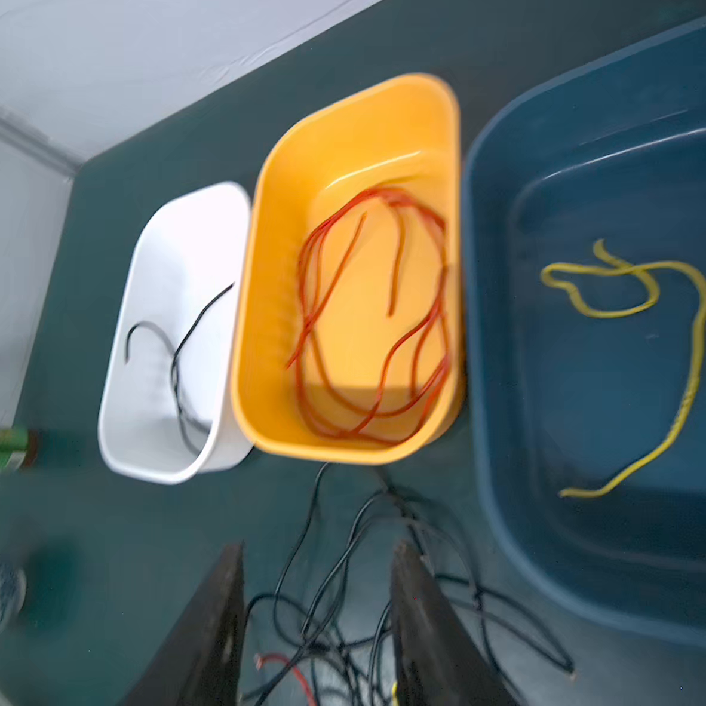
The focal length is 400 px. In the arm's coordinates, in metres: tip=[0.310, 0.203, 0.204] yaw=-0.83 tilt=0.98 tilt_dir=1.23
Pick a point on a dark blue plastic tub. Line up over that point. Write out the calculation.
Dark blue plastic tub: pixel (692, 152)
Going straight down, the gripper lands at: (493, 521)
Offset right in the image ≈ 0.135 m
Offset up in the image ≈ 0.183 m
Image right, in the arm's axes = (cos(yaw), sin(yaw)) = (cos(-0.83), sin(-0.83)) = (0.675, -0.738)
Image up, in the arm's axes = (-sin(yaw), cos(yaw)) = (0.738, 0.675)
Move = offset right × image right + offset up × image up = 0.135 × (0.675, -0.738) + 0.183 × (0.738, 0.675) = (0.226, 0.024) m
New position = tip + move = (0.310, 0.203) + (0.226, 0.024) = (0.536, 0.227) m
Distance to move = √(0.226² + 0.024²) = 0.227 m
Lined up before the move (within 0.02 m)? 0.227 ≥ 0.02, so no
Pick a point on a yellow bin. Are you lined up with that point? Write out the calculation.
Yellow bin: pixel (386, 137)
Going straight down, the gripper lands at: (493, 521)
Offset right in the image ≈ -0.034 m
Offset up in the image ≈ 0.265 m
Image right, in the arm's axes = (cos(yaw), sin(yaw)) = (cos(-0.83), sin(-0.83)) = (0.675, -0.738)
Image up, in the arm's axes = (-sin(yaw), cos(yaw)) = (0.738, 0.675)
Move = offset right × image right + offset up × image up = -0.034 × (0.675, -0.738) + 0.265 × (0.738, 0.675) = (0.173, 0.204) m
New position = tip + move = (0.310, 0.203) + (0.173, 0.204) = (0.483, 0.407) m
Distance to move = √(0.173² + 0.204²) = 0.267 m
Lined up (within 0.02 m)? 0.267 ≥ 0.02, so no
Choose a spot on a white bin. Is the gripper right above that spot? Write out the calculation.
White bin: pixel (186, 264)
Going straight down, the gripper lands at: (493, 521)
Offset right in the image ≈ -0.289 m
Offset up in the image ≈ 0.247 m
Image right, in the arm's axes = (cos(yaw), sin(yaw)) = (cos(-0.83), sin(-0.83)) = (0.675, -0.738)
Image up, in the arm's axes = (-sin(yaw), cos(yaw)) = (0.738, 0.675)
Move = offset right × image right + offset up × image up = -0.289 × (0.675, -0.738) + 0.247 × (0.738, 0.675) = (-0.013, 0.380) m
New position = tip + move = (0.310, 0.203) + (-0.013, 0.380) = (0.297, 0.583) m
Distance to move = √((-0.013)² + 0.380²) = 0.380 m
Lined up (within 0.02 m)? 0.380 ≥ 0.02, so no
